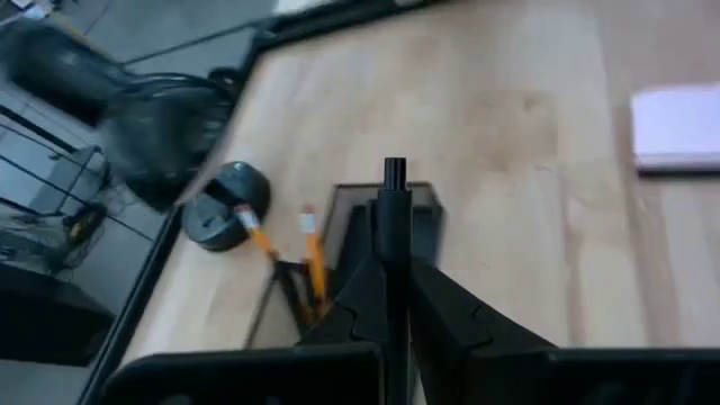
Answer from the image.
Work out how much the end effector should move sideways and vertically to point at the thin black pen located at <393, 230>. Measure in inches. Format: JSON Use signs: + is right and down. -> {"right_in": -0.1, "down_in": -0.6}
